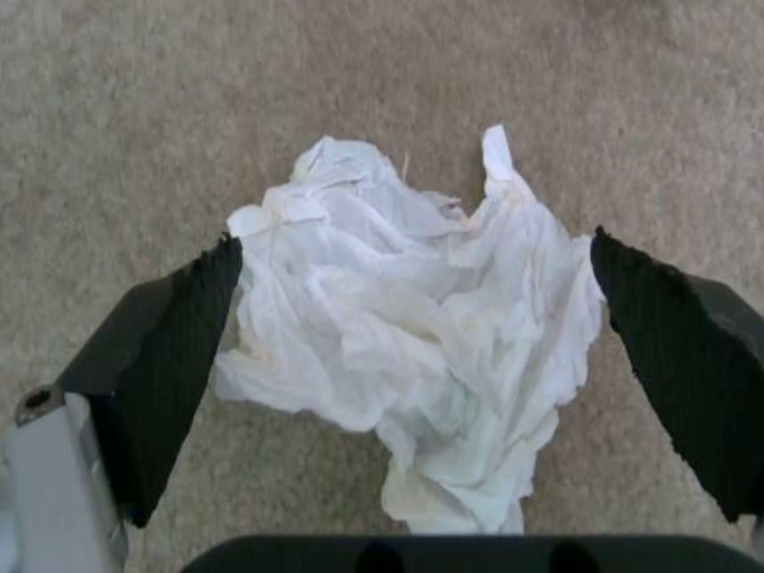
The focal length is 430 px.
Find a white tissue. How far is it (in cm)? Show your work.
Location: (409, 318)
Opposite edges: (238, 309), (591, 341)
Size in pixels = sqrt((591 - 238)^2 + (341 - 309)^2) = 354 px
Physical size: about 10.3 cm
Depth = focal length * physical size / size in pixels = 430 * 10.3 / 354 = 12.5 cm
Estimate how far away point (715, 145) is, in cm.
15.0
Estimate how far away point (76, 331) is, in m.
0.146
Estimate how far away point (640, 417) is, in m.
0.129
